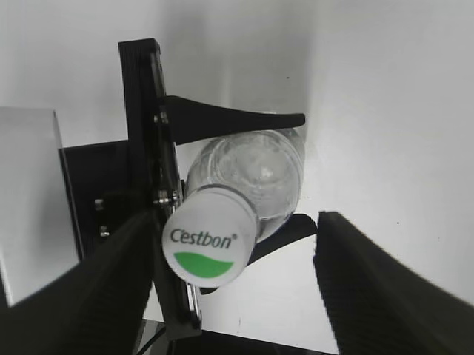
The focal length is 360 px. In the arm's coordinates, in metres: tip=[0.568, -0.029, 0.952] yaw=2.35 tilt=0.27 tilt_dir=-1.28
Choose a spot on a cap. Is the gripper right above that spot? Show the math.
Cap: pixel (209, 246)
Spot straight below the gripper: (235, 240)
Gap right in the picture: about -0.008 m
Gap up in the picture: about -0.001 m
Picture right, in the arm's axes = (cos(yaw), sin(yaw)) = (cos(2.35), sin(2.35)) = (-0.703, 0.711)
Picture up, in the arm's axes = (-sin(yaw), cos(yaw)) = (-0.711, -0.703)
Move = gap right * picture right + gap up * picture up = -0.008 * (-0.703, 0.711) + (-0.001) * (-0.711, -0.703) = (0.006, -0.005) m
Target = tip + move = (0.568, -0.029) + (0.006, -0.005) = (0.574, -0.034) m
Length of the move = sqrt(0.006^2 + (-0.005)^2) = 0.008 m
Lined up (within 0.02 m)? 0.008 < 0.02, so yes
